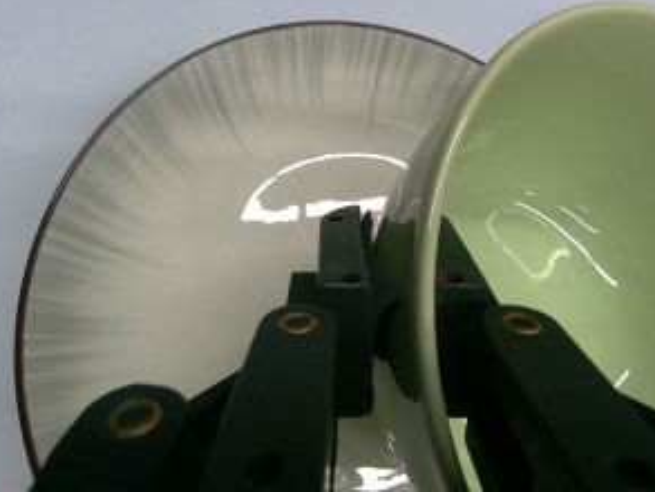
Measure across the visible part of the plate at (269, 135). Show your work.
True size ≈ 14.5 cm
Opposite edges: (20, 414), (367, 25)
Size in pixels = √((367 − 20)² + (414 − 25)²) = 521 px
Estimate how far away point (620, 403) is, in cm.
5.4
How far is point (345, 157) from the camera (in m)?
0.17
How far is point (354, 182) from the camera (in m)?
0.17
